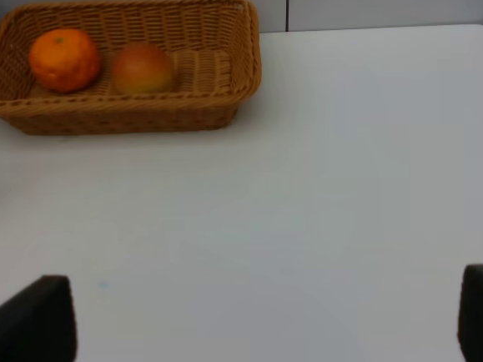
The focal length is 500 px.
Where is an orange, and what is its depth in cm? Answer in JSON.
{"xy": [63, 59], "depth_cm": 52.0}
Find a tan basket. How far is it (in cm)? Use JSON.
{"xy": [208, 35], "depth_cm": 59.4}
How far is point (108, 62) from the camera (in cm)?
58.7
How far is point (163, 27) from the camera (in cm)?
58.5
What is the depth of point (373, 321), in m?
0.378
